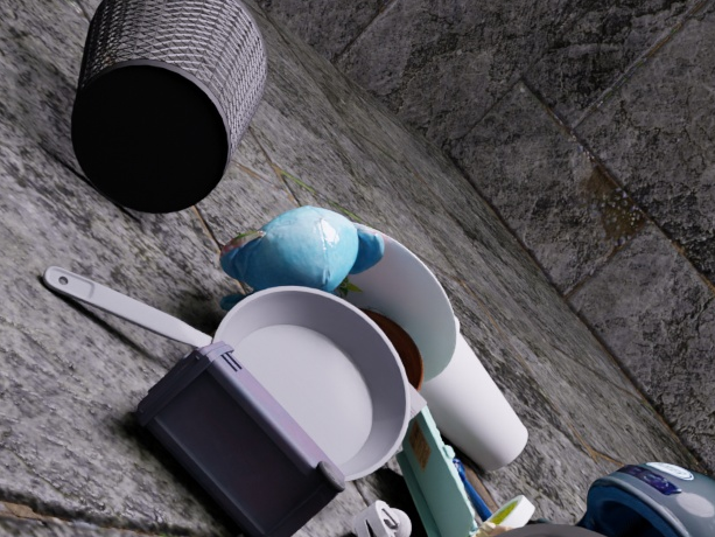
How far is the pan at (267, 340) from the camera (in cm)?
97.6
